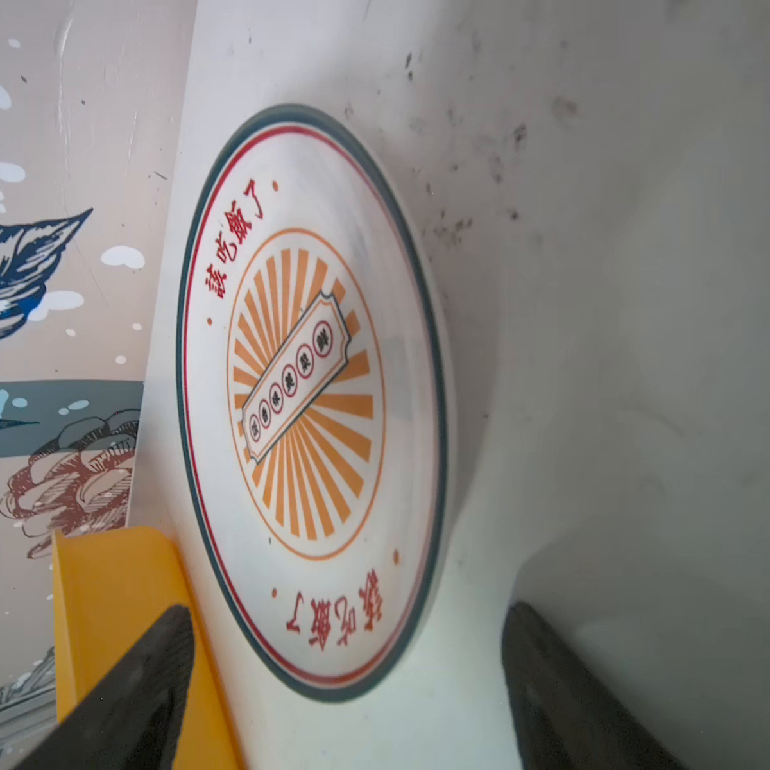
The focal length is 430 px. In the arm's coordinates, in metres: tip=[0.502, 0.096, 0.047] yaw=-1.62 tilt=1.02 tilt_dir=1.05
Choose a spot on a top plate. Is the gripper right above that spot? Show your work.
Top plate: at (311, 378)
Where the gripper would land: (402, 599)
Offset right in the picture ≈ -0.054 m
Offset up in the picture ≈ 0.047 m
Picture right, in the arm's axes = (cos(yaw), sin(yaw)) = (cos(-1.62), sin(-1.62)) = (-0.049, -0.999)
Picture up, in the arm's axes = (-sin(yaw), cos(yaw)) = (0.999, -0.049)
Move = offset right · picture right + offset up · picture up = -0.054 · (-0.049, -0.999) + 0.047 · (0.999, -0.049) = (0.050, 0.052) m
Target = tip + move = (0.502, 0.096) + (0.050, 0.052) = (0.552, 0.148) m
Distance to move = √(0.050² + 0.052²) = 0.072 m
Lined up (within 0.02 m)? 0.072 ≥ 0.02, so no
